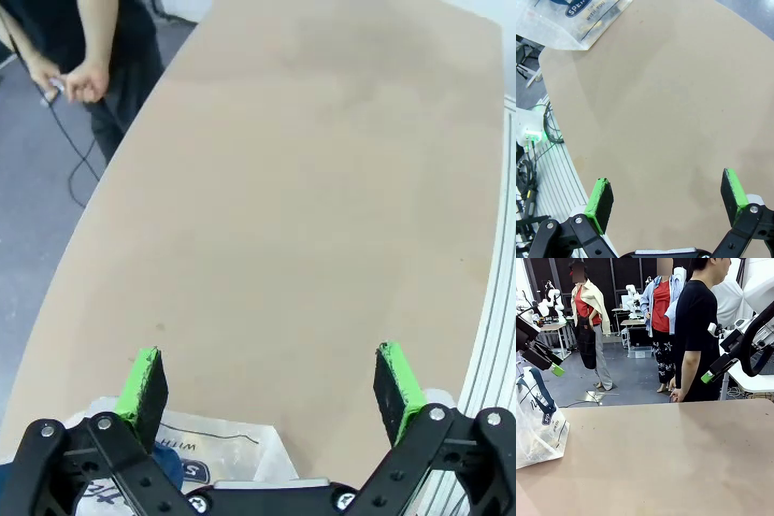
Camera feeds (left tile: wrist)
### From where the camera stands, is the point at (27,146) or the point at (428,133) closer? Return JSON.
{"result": "point at (428,133)"}

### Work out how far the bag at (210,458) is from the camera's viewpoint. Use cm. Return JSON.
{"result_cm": 44.4}

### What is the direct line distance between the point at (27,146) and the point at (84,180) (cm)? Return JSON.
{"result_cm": 46.4}

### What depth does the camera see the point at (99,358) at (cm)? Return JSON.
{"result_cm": 49.0}

